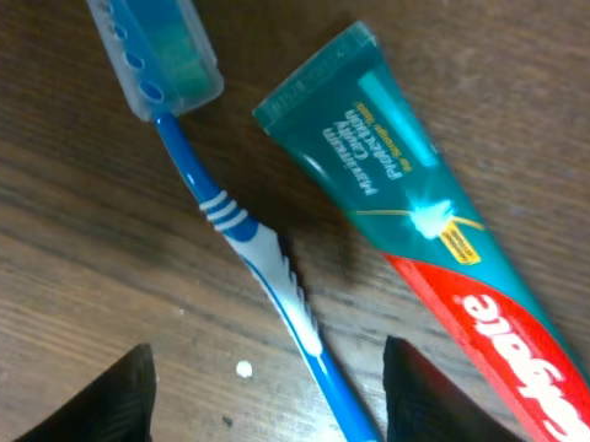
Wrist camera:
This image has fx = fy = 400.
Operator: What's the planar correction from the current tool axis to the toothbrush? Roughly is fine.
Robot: left by 1 inch, up by 3 inches
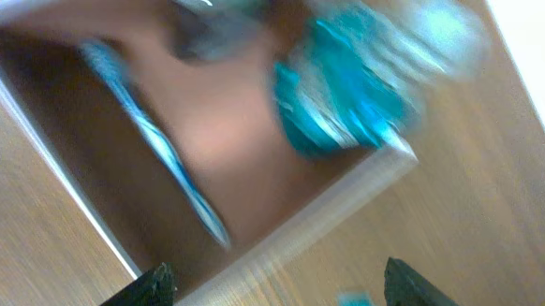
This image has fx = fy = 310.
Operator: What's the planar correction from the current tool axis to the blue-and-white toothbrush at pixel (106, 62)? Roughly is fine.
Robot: left by 5 inches, up by 2 inches
